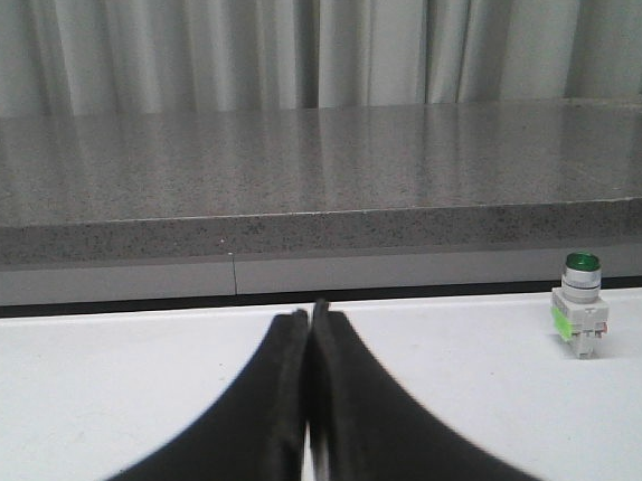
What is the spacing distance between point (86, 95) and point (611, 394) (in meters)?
1.039

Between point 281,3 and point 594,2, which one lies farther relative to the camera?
point 594,2

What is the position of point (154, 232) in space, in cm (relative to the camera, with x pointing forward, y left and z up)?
(50.7, 15.4, 0.8)

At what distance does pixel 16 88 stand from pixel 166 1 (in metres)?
0.350

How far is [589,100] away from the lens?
1.069 m

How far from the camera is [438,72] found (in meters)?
1.087

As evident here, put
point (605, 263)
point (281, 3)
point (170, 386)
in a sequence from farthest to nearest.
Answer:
point (281, 3) > point (605, 263) > point (170, 386)

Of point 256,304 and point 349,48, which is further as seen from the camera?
point 349,48

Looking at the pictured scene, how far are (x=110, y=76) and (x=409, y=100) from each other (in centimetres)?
60.8

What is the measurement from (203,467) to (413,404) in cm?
3.1

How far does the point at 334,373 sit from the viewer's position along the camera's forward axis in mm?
90

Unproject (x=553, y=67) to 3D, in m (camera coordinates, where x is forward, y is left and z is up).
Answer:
(1.129, -0.474, 0.354)

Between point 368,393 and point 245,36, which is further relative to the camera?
point 245,36

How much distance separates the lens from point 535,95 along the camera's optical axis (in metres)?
1.155

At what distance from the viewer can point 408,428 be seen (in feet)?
0.240

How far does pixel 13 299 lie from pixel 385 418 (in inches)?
21.95

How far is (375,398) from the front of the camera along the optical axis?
0.081 meters

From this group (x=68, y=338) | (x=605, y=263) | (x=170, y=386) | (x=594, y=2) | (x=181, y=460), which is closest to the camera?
(x=181, y=460)

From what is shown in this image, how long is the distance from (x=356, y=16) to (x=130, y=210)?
0.717 meters

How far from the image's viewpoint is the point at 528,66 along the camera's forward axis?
3.749 ft

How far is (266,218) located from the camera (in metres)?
0.506

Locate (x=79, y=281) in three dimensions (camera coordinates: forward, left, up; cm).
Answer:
(53.4, 23.5, -4.0)

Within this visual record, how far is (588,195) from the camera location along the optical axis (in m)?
0.528
